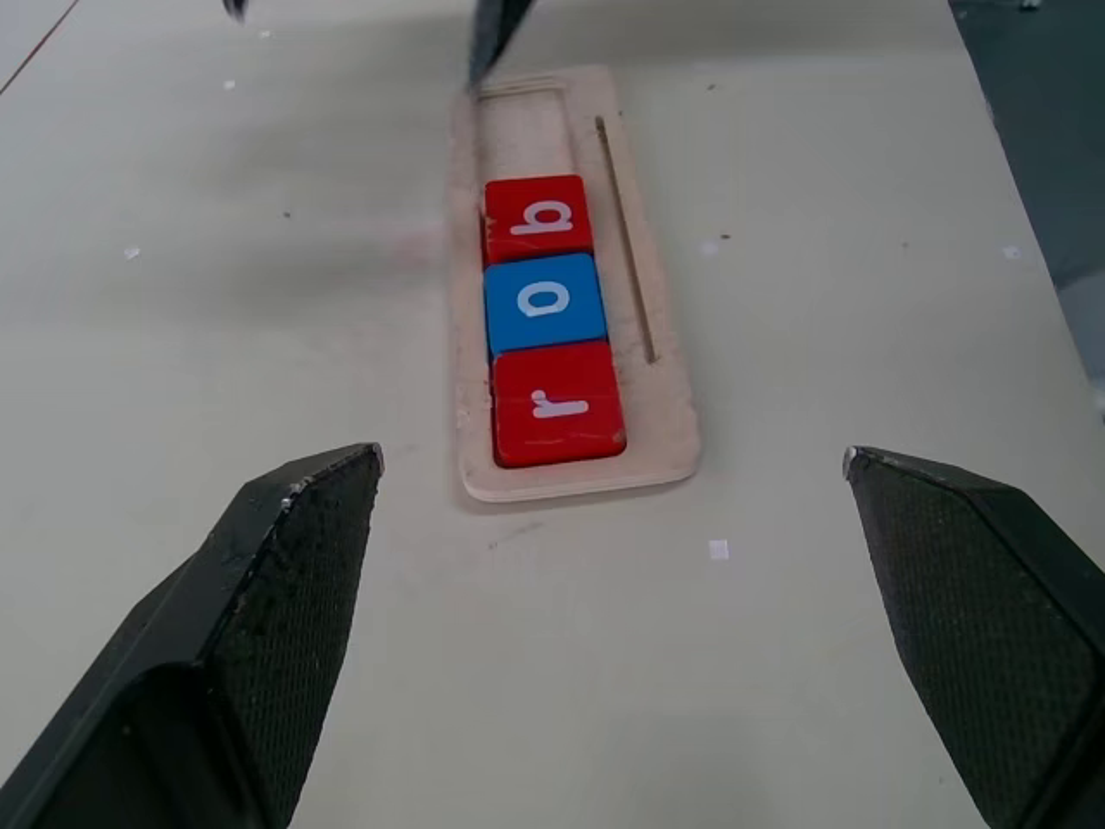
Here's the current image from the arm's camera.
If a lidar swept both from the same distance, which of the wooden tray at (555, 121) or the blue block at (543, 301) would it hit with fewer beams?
The blue block
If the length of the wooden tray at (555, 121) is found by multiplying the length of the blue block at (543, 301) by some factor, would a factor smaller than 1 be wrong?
Yes
